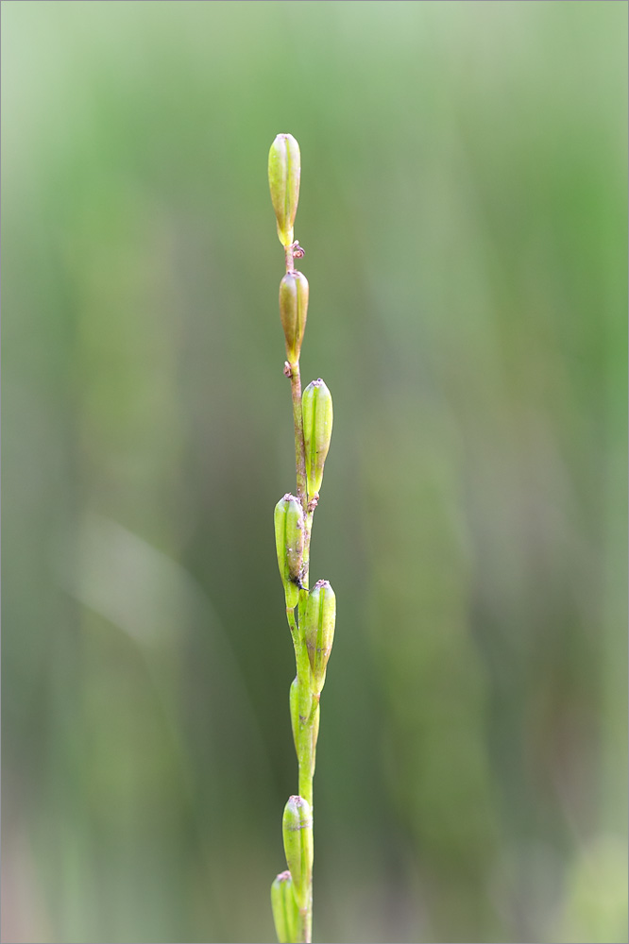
Operator: Can you tell how far the green seed pod located at <316, 431> is from the camera, in cm? Digits only.
Robot: 11
Operator: is the camera less than 7 centimetres away from the spot at pixel <319, 618>
Reply YES or NO.
Robot: NO
Operator: Q: distance between the spot at pixel <319, 618> and the green seed pod located at <316, 431>, in cm? Digits only.
Robot: 2
